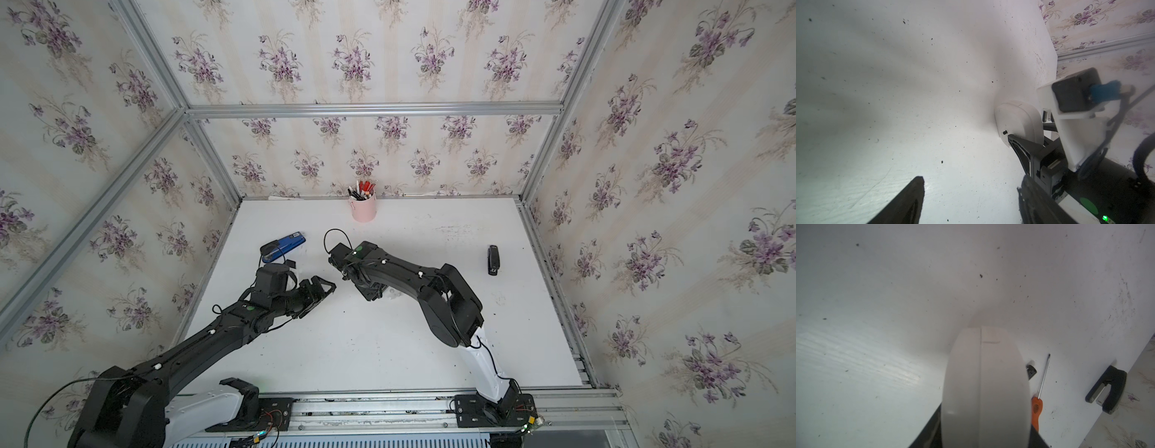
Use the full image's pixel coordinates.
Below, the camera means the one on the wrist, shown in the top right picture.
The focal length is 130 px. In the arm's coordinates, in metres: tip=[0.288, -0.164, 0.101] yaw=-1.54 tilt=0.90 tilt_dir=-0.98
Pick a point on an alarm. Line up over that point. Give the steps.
Alarm: pixel (1019, 120)
Where the gripper would land: (920, 151)
Offset right in the picture: about 0.124 m
Offset up in the picture: about 0.032 m
Picture right, in the arm's axes = (cos(yaw), sin(yaw)) = (cos(-1.54), sin(-1.54)) = (0.031, -1.000)
Picture up, in the arm's axes = (-sin(yaw), cos(yaw)) = (1.000, 0.031)
Move = offset right * picture right + offset up * picture up = 0.124 * (0.031, -1.000) + 0.032 * (1.000, 0.031) = (0.036, -0.123) m
Goal = tip + move = (0.288, -0.164) + (0.036, -0.123) = (0.324, -0.287) m
Distance to move = sqrt(0.036^2 + (-0.123)^2) = 0.128 m
Lined up before moving (within 0.02 m)? 0.128 >= 0.02, so no
